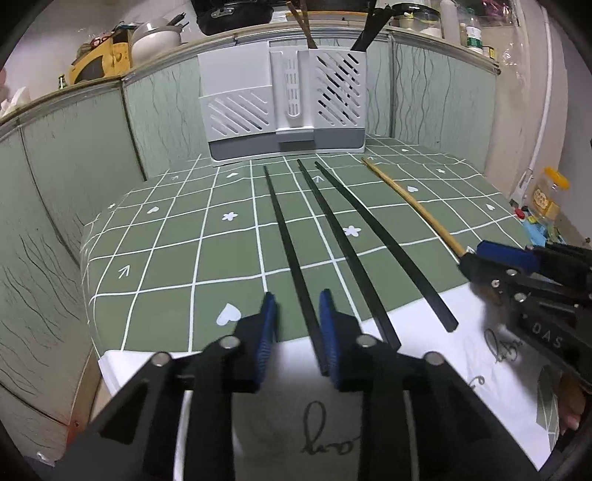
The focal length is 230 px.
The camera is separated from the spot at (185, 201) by 235 mm.
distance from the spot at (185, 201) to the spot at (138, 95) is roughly 691 mm
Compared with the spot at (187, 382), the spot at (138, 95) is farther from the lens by 455 mm.
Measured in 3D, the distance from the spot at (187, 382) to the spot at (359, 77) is 361 mm.
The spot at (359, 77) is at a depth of 247 mm.
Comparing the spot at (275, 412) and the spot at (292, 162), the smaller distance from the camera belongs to the spot at (275, 412).
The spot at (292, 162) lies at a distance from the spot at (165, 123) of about 617 mm.
